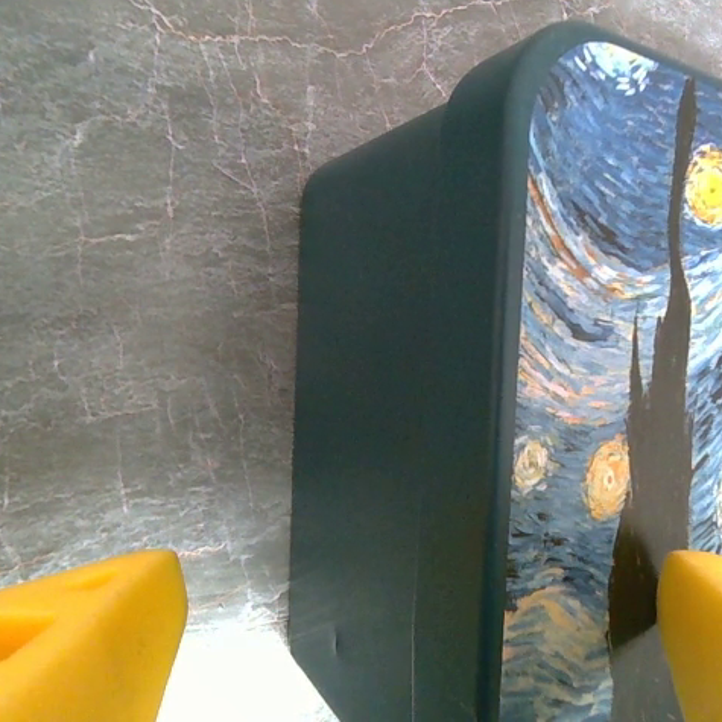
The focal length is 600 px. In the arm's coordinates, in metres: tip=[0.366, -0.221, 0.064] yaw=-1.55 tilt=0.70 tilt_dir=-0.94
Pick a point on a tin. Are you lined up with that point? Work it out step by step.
Tin: pixel (389, 374)
Where the gripper would land if lowered vertically: (418, 579)
Error right in the image ≈ -0.001 m
Error up in the image ≈ 0.032 m
Image right, in the arm's axes = (cos(yaw), sin(yaw)) = (cos(-1.55), sin(-1.55)) = (0.021, -1.000)
Image up, in the arm's axes = (-sin(yaw), cos(yaw)) = (1.000, 0.021)
Move = error right × image right + error up × image up = -0.001 × (0.021, -1.000) + 0.032 × (1.000, 0.021) = (0.032, 0.002) m
Target = tip + move = (0.366, -0.221) + (0.032, 0.002) = (0.398, -0.219) m
Distance to move = √(0.032² + 0.002²) = 0.032 m
Lined up (within 0.02 m)? 0.032 ≥ 0.02, so no
